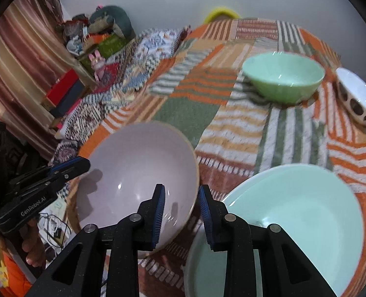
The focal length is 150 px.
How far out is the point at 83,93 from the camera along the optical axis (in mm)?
790

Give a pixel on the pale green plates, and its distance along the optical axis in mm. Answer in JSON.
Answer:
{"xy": [294, 210], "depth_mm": 105}

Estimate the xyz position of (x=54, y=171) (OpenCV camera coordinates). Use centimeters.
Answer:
(-14.7, 2.5, 12.5)

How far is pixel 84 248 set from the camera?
48 millimetres

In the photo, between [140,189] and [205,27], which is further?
[205,27]

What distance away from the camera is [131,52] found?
633 mm

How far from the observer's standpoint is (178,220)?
12.2 cm

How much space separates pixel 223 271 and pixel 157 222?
0.271 feet

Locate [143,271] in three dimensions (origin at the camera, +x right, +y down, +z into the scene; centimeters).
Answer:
(-4.2, 13.2, 11.7)

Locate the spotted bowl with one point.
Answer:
(355, 99)

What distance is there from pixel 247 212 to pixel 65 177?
0.188m

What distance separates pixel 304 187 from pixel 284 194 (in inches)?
0.92

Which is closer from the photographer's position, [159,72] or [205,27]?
[159,72]

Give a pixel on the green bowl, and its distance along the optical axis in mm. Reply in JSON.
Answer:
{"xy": [283, 79], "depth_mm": 213}

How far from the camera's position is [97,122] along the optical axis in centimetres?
55.9

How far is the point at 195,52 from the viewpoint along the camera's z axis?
17.22 inches

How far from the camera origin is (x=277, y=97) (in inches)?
6.96

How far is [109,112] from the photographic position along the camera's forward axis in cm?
51.9

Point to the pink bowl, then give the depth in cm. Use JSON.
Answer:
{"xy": [138, 176], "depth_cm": 18.0}

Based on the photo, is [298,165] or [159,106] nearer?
[298,165]

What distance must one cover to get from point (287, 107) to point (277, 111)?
17mm
